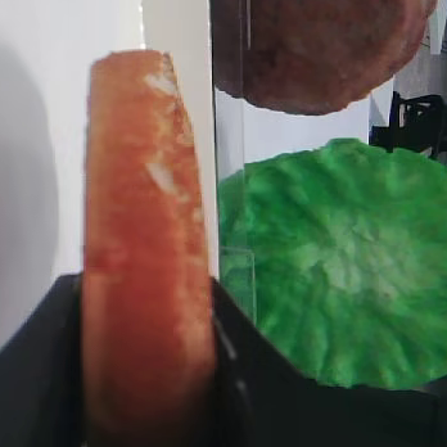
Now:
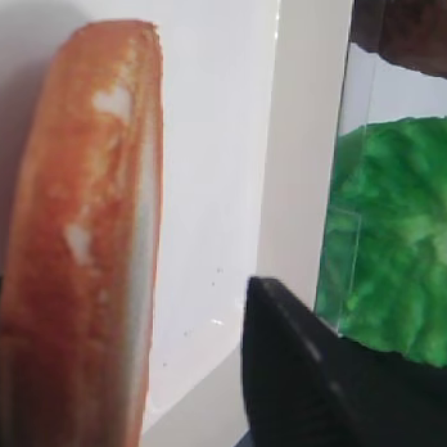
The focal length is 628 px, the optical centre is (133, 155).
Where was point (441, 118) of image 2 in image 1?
[311, 151]
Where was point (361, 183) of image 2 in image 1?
[251, 219]
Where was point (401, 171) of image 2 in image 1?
[284, 204]
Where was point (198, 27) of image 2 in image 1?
[64, 95]
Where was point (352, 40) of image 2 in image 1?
[219, 88]
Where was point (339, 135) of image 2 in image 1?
[221, 178]
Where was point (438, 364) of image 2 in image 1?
[348, 384]
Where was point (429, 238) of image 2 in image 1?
[319, 264]
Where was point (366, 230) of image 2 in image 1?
[262, 265]
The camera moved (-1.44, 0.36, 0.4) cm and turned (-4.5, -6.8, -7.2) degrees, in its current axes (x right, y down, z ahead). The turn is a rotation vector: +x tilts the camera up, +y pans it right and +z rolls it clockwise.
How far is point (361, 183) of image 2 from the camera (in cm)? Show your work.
In image 1: (251, 219)
Lens distortion: small
With the camera's turn undone = (251, 219) rotated by (4.5, 6.8, 7.2) degrees = (323, 190)
Parallax in x = 323 − 361 = -38 px
Pixels from centre = 323 − 133 = 190 px
Depth = (focal length × move right − pixels from centre × move ahead) ÷ parallax = (628 × (-1.44) − 190 × 0.4) ÷ (-38) = (-904.32 − 76) ÷ (-38) = -980.32 ÷ (-38) = 25.8 cm
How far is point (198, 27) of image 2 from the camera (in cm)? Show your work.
In image 1: (64, 95)
Lens distortion: small
With the camera's turn undone = (64, 95) rotated by (4.5, 6.8, 7.2) degrees = (150, 42)
Parallax in x = 150 − 198 = -48 px
Pixels from centre = 150 − 133 = 17 px
Depth = (focal length × move right − pixels from centre × move ahead) ÷ parallax = (628 × (-1.44) − 17 × 0.4) ÷ (-48) = (-904.32 − 6.8) ÷ (-48) = -911.12 ÷ (-48) = 19.0 cm
